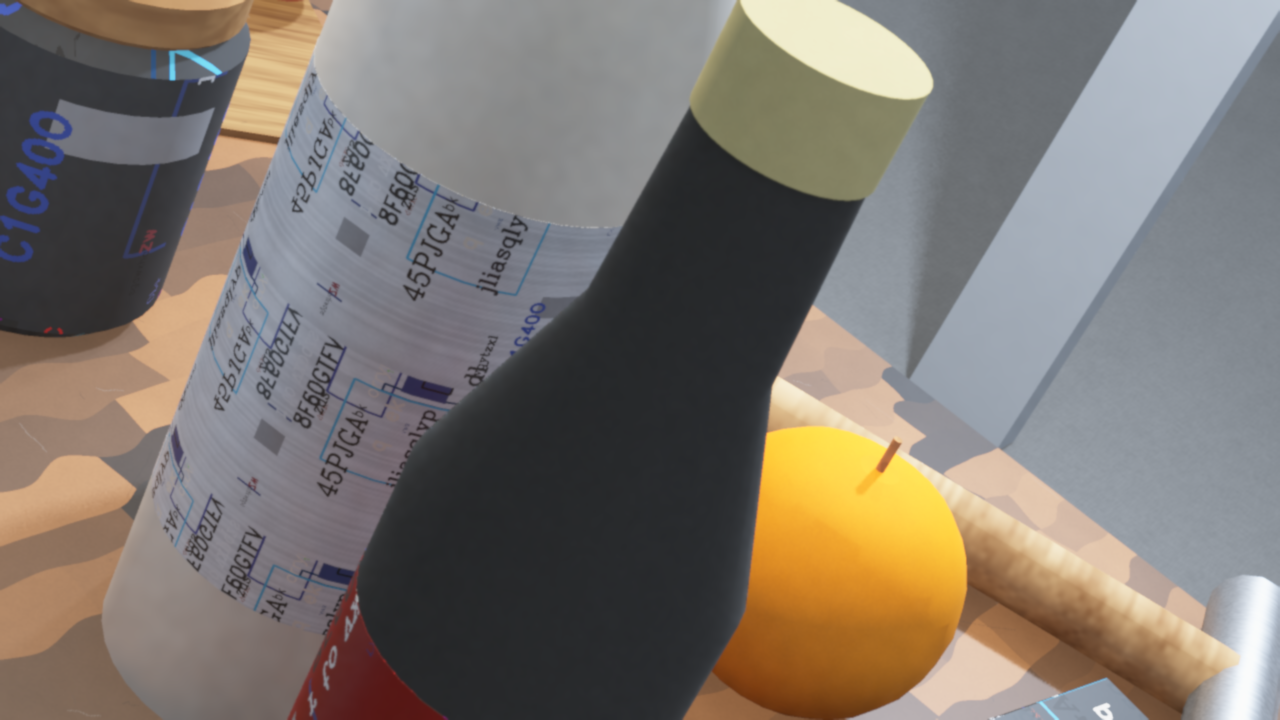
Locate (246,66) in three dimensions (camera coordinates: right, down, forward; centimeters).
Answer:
(-13.5, -10.1, 71.4)

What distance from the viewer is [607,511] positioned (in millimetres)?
306

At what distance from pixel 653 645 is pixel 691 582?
1.1 centimetres

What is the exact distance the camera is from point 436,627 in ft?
1.040

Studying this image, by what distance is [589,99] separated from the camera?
14.76 inches

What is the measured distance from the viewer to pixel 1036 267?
78.80 inches

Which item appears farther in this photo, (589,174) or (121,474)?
(121,474)

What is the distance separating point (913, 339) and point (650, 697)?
191.1cm

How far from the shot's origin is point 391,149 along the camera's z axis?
0.384m

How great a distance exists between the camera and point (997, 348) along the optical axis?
2044 millimetres

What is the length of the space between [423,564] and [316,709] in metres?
0.042

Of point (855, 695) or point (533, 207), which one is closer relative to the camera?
point (533, 207)

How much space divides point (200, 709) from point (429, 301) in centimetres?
11.8

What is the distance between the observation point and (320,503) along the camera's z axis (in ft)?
1.383

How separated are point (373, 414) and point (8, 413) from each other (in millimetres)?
152

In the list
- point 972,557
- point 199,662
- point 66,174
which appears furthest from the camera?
point 972,557

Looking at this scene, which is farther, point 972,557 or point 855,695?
point 972,557

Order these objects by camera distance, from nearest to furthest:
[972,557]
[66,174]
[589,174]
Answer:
[589,174], [66,174], [972,557]

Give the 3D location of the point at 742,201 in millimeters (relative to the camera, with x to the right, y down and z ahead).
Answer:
(14, -22, 289)

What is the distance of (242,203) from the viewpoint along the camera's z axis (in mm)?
646

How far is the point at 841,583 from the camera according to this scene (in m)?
0.508

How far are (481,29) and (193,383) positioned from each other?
116 millimetres

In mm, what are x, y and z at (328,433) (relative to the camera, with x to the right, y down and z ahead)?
(-62, 15, 413)
